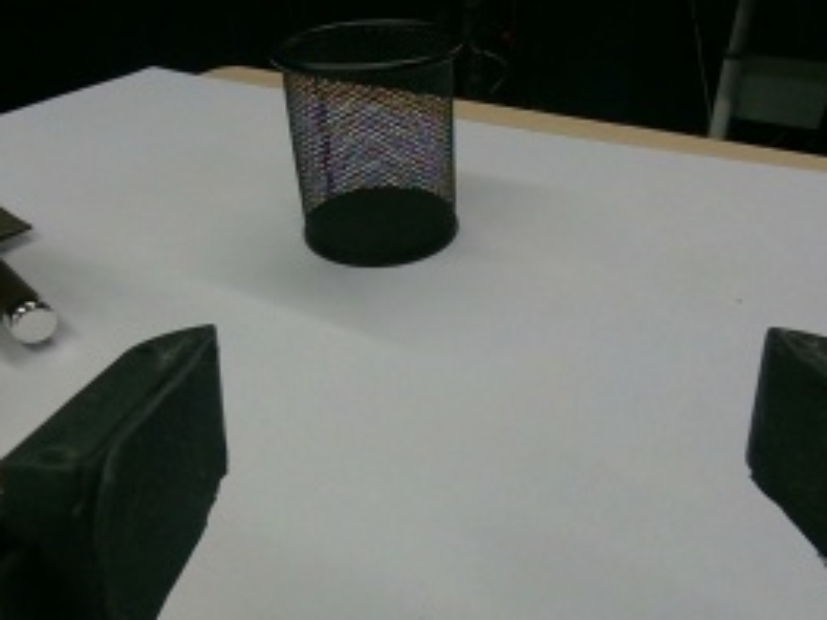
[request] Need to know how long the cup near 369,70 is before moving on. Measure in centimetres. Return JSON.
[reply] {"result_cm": 12.3}
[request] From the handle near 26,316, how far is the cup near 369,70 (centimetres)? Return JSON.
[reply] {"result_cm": 17.6}
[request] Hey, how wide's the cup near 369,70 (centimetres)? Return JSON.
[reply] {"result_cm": 7.4}
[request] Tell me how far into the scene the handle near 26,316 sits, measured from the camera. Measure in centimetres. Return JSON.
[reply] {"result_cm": 28.5}
